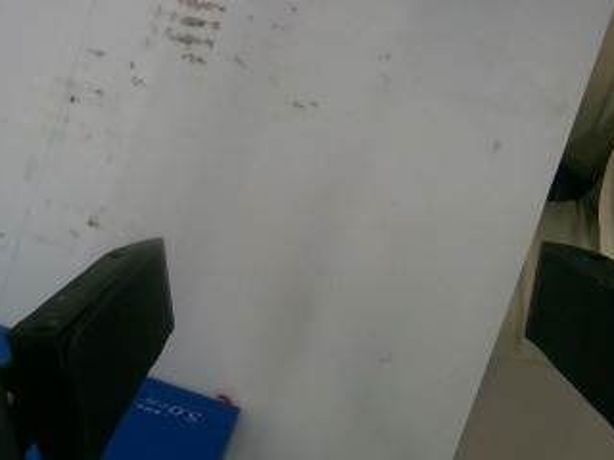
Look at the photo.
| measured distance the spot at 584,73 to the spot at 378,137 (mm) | 129 |
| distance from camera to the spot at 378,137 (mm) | 248 |
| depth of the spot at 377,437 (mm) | 253 |
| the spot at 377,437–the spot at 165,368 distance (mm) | 136 |
